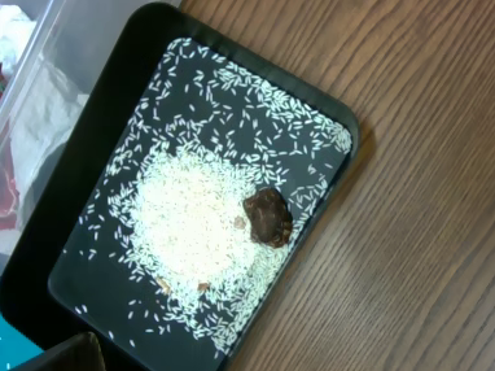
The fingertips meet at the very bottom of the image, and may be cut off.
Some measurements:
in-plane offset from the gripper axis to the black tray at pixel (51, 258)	Left 21 centimetres / down 12 centimetres
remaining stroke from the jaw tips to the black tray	23 centimetres
